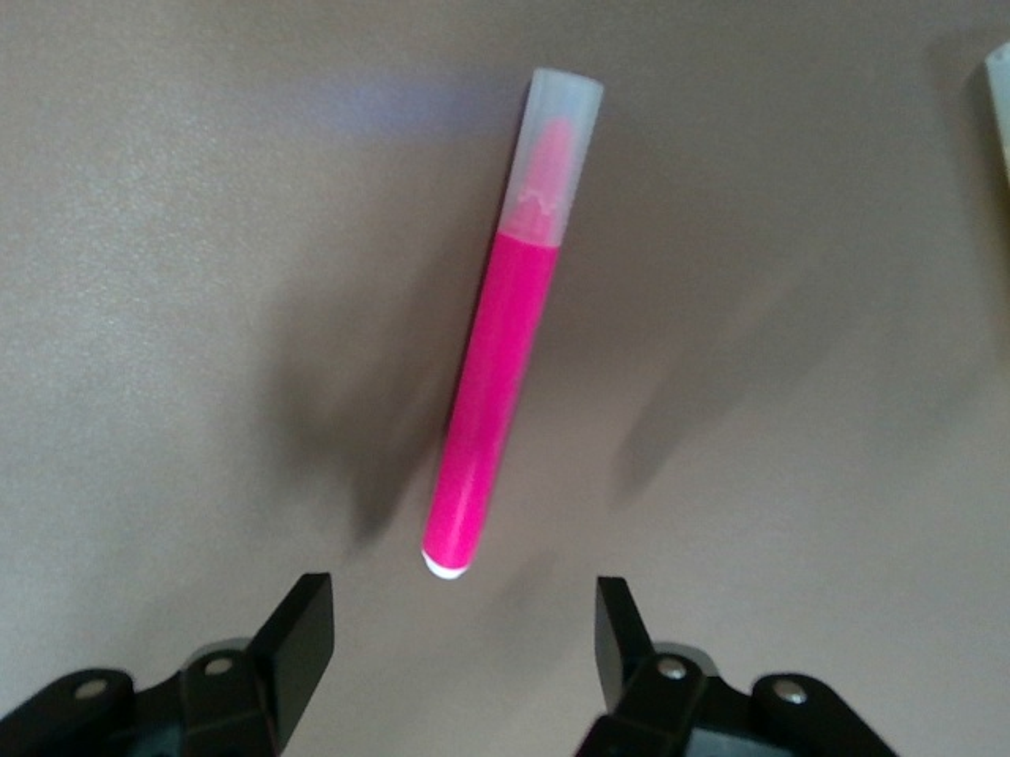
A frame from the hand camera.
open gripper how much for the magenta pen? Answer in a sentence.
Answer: A gripper closing on the magenta pen needs an opening of about 0.016 m.
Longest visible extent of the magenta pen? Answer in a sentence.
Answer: In the real world, the longest dimension of the magenta pen is about 0.135 m.
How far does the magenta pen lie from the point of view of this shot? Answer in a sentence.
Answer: The camera sees the magenta pen at a depth of 0.152 m.
